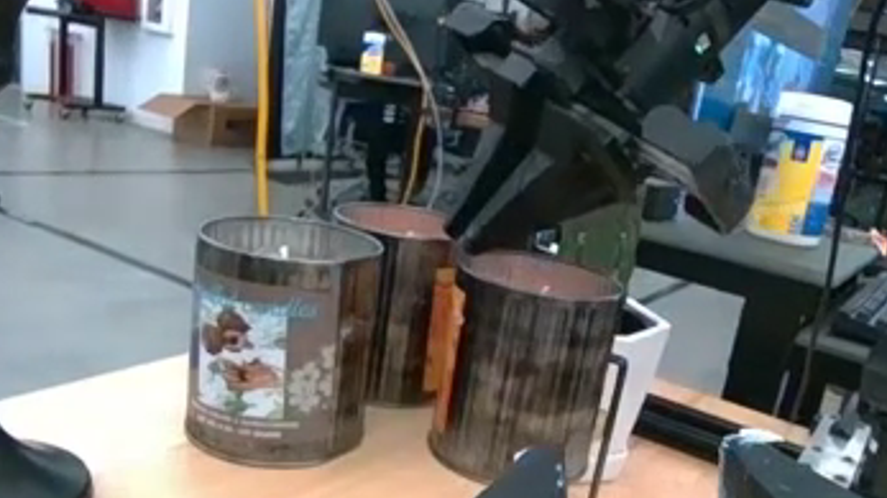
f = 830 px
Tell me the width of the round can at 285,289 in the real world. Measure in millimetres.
around 69 millimetres
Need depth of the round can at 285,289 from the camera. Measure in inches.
around 12 inches
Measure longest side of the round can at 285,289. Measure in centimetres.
around 10 centimetres
